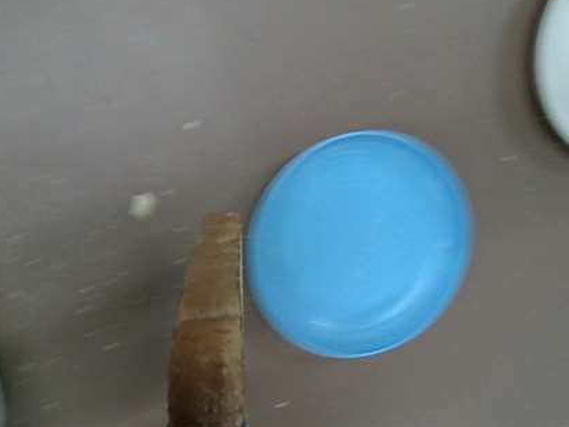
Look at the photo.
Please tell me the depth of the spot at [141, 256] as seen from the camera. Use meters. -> 0.435
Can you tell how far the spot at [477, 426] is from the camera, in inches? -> 21.9
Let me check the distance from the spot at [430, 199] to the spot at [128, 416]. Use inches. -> 13.0
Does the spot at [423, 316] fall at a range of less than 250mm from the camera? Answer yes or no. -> no
